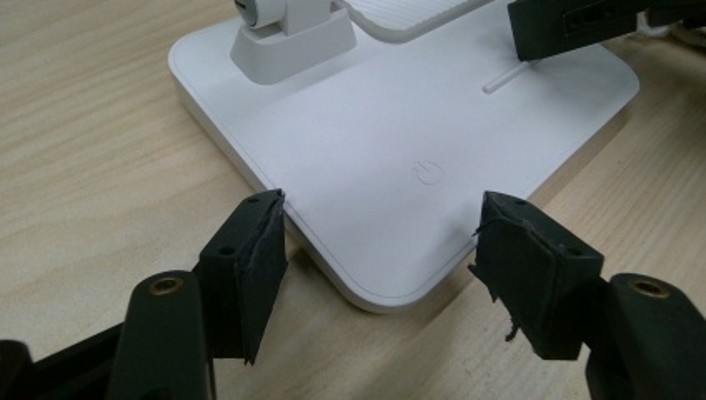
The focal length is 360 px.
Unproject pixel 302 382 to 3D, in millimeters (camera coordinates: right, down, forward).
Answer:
(-12, 47, 91)

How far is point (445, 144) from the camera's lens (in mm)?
122

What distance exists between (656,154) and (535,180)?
8.3 cm

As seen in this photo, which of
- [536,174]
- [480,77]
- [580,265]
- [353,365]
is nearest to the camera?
[580,265]

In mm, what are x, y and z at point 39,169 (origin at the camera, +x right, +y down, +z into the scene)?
(-100, -10, 114)

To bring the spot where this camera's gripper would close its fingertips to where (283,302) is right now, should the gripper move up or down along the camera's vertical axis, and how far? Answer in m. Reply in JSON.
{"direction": "down", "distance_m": 0.022}

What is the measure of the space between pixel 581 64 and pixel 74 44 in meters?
0.214

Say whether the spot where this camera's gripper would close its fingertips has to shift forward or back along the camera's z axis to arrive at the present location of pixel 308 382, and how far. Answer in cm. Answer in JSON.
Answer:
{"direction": "back", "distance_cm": 2.1}

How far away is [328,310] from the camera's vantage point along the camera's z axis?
0.335 ft

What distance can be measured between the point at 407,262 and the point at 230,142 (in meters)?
0.062

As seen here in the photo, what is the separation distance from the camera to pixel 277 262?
8.4 centimetres

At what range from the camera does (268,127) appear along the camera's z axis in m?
0.117

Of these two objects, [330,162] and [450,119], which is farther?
[450,119]

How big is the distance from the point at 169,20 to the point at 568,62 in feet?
0.584

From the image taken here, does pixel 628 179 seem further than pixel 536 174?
Yes

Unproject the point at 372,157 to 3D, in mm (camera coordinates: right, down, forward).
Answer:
(7, -13, 116)

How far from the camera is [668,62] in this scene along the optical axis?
0.194m

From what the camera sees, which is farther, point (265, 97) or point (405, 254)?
point (265, 97)

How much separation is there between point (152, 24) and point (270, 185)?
0.391 feet

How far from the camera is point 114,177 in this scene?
0.116 metres

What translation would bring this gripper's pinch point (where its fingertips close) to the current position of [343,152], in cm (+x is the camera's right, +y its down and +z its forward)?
(-1.3, -2.2, 0.3)

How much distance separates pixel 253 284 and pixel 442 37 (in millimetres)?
129

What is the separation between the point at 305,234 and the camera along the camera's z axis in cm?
8.9

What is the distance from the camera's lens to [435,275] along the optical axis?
0.097m

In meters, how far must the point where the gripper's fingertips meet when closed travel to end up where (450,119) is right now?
0.046

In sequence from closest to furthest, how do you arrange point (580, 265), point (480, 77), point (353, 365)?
1. point (580, 265)
2. point (353, 365)
3. point (480, 77)

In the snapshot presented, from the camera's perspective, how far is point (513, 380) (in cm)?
9.8
